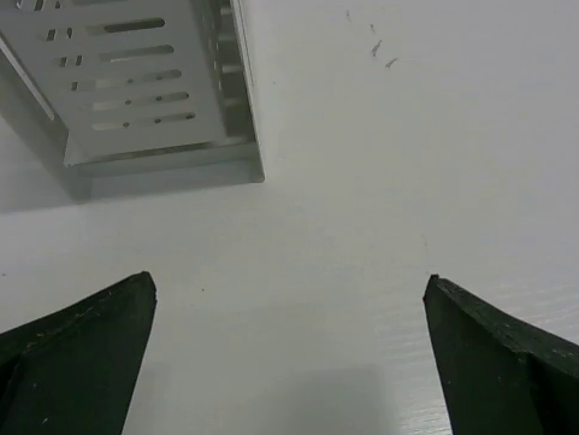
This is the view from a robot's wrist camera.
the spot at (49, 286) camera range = 24 cm
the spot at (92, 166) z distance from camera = 26 cm
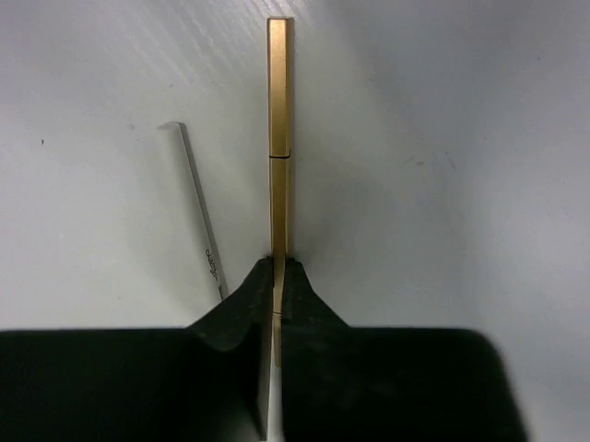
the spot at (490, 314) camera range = 15 cm
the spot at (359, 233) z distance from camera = 14 cm
